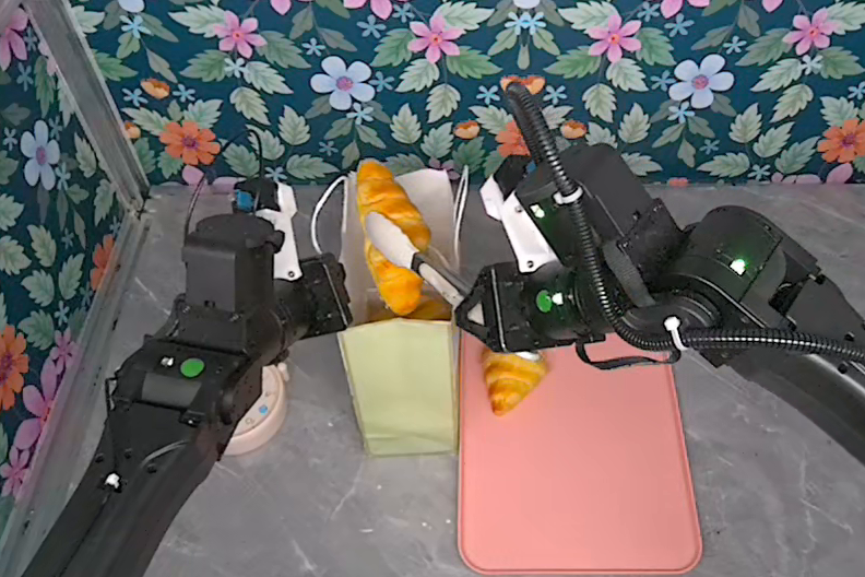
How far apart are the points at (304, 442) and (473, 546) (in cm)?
25.0
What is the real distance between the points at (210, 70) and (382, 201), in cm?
47.7
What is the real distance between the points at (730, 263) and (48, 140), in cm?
94.8
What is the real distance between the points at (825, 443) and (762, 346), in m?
0.61
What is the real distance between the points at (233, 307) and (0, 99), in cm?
57.8
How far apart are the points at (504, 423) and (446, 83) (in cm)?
48.2
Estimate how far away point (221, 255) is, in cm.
56.3
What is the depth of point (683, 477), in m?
0.93
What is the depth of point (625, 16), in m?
1.05
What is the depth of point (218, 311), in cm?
57.7
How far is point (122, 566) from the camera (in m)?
0.47
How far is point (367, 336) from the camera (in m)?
0.76
